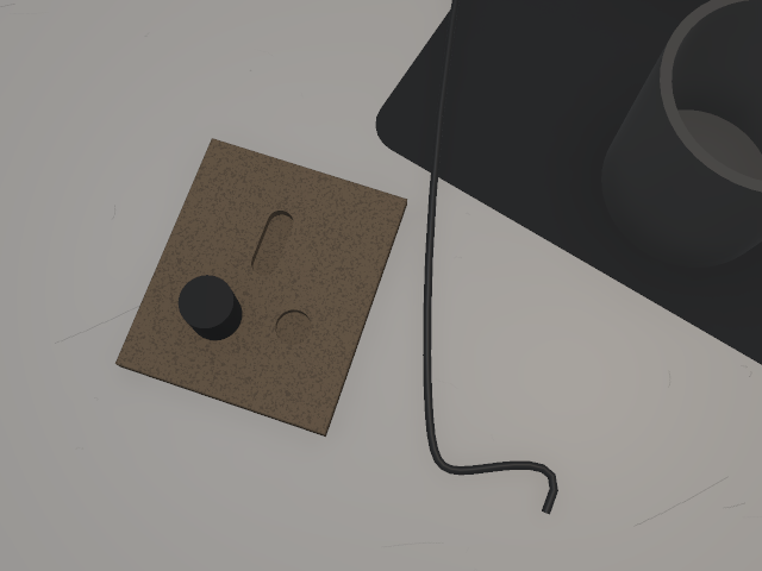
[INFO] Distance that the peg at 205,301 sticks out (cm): 2.5 cm
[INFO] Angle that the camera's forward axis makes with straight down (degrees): 16°
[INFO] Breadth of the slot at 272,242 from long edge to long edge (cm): 1.3 cm
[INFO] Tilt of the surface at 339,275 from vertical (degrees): 90°
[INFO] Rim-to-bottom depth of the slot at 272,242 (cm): 0.6 cm
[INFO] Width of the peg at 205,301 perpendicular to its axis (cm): 2.4 cm
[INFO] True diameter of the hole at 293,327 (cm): 1.7 cm
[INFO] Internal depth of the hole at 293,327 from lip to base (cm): 0.4 cm
